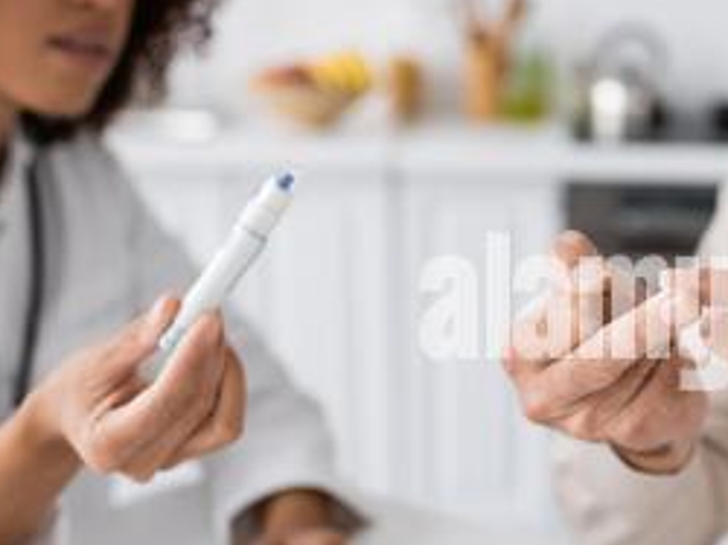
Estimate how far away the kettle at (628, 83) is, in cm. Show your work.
Opposite edges: (623, 23), (623, 141)
Real span ≈ 21.8 cm
Span in the image = 141 - 23 = 118 px
Focal length ≈ 1500 px
Depth = focal length × real span / span in the image = 1500 × 21.8 / 118 = 277.1 cm
